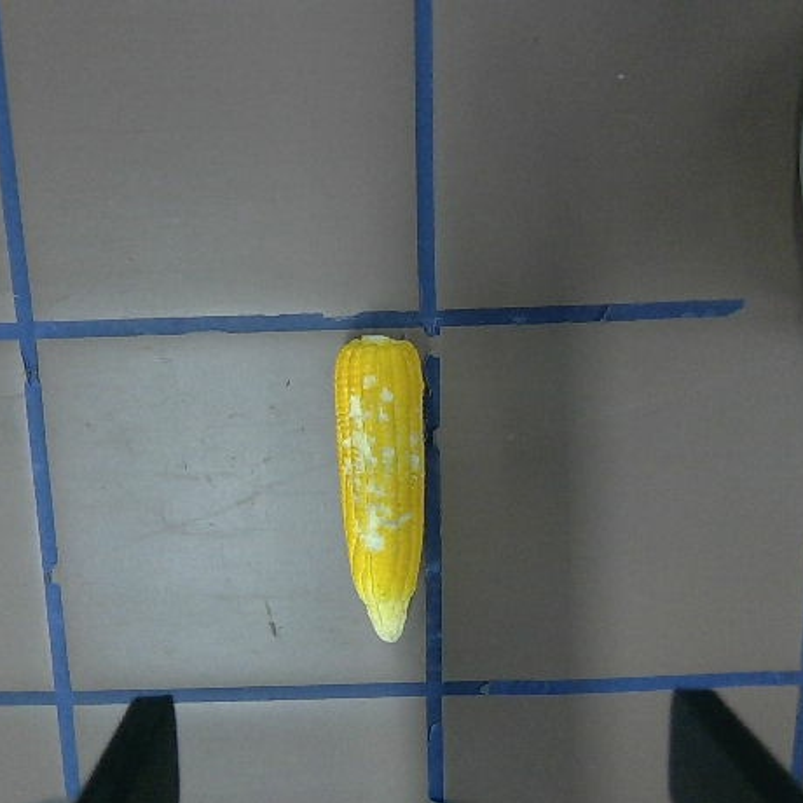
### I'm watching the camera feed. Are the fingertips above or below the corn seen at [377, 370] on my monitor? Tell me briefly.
The fingertips appear below the corn seen at [377, 370] in the image.

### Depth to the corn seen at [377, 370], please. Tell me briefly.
It's 43.1 centimeters away.

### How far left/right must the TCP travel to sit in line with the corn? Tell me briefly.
0.2 centimeters to the left.

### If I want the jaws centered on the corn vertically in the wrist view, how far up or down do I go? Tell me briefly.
Roughly 5.4 centimeters up.

